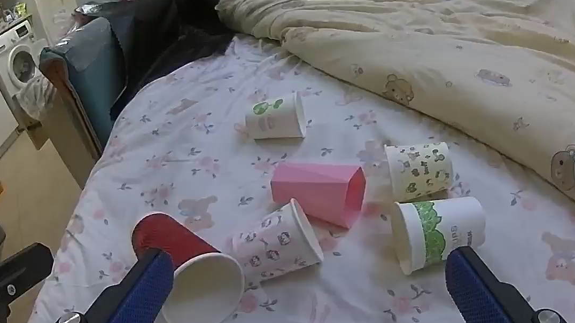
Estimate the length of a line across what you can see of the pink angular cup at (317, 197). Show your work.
Physical size ≈ 5.8 cm
Edges: (316, 217), (319, 163)
Size in pixels = √((319 - 316)² + (217 - 163)²) = 54 px
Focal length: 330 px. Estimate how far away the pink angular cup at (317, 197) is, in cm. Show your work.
Distance from the camera = focal length · physical size / size in pixels = 330 · 5.8 / 54 = 35.4 cm
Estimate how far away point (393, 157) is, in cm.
33.8
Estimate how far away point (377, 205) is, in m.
0.370
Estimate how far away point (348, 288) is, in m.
0.292
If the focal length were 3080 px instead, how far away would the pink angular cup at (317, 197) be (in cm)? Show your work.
Distance from the camera = focal length · physical size / size in pixels = 3080 · 5.8 / 54 = 330.8 cm
